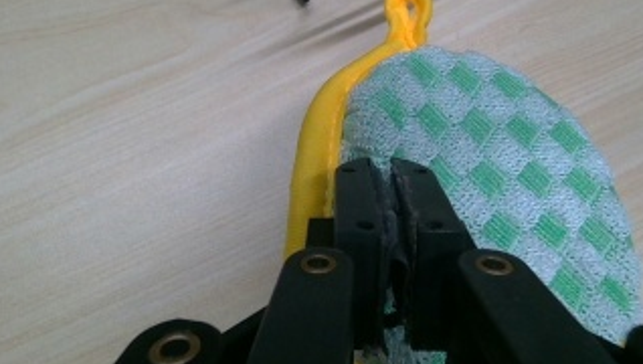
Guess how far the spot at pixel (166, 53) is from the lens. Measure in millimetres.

179 mm

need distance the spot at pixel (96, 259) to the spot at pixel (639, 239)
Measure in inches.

7.7 in

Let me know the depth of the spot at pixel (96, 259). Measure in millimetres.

154 mm

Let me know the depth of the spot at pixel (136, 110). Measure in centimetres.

17.2 cm

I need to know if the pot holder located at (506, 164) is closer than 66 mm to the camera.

no

